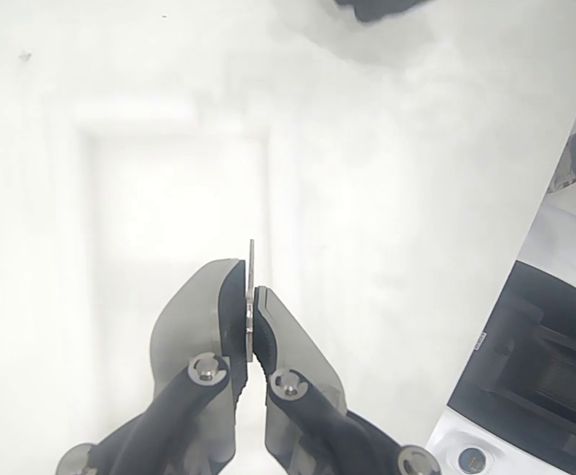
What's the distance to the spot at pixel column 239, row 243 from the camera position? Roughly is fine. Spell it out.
twenty-seven centimetres

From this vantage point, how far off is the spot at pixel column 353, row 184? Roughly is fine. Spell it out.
twenty-nine centimetres

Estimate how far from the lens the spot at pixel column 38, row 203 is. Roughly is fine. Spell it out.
twenty-four centimetres

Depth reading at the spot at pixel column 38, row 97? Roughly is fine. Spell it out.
twenty-five centimetres

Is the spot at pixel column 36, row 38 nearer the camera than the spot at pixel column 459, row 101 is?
yes

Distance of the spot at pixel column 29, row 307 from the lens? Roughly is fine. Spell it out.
twenty-four centimetres

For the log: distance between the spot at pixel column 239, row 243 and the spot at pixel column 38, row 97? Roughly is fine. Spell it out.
eighteen centimetres

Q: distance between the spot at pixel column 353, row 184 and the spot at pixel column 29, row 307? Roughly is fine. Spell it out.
twenty-seven centimetres

